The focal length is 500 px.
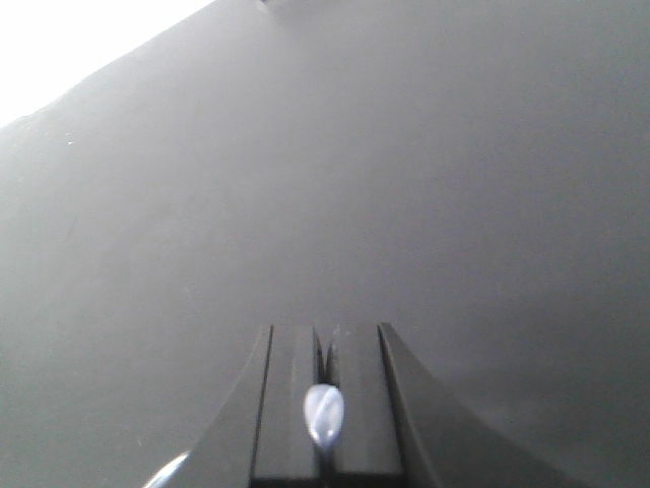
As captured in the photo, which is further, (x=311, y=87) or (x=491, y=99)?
(x=311, y=87)

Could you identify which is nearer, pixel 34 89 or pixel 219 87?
pixel 219 87

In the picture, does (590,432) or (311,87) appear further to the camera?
(311,87)

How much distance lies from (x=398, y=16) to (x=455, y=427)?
38.6 centimetres

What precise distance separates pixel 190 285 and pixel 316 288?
105 millimetres

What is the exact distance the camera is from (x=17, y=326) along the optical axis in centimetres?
43.4

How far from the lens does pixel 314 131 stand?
37.2 centimetres

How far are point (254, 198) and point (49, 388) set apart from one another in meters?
0.198

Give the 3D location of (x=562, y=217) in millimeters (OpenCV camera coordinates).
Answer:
(109, -5, 231)

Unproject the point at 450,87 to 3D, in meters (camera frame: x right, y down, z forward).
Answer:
(0.081, -0.090, 0.322)

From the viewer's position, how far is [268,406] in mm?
85

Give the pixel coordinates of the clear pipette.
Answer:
(323, 415)

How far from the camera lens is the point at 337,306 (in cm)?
26.9

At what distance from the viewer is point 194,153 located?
0.450 meters

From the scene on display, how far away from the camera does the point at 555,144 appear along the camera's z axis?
256 mm

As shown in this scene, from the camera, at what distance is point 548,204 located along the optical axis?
0.238 metres

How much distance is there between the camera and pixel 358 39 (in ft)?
1.366

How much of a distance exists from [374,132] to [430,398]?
0.882ft
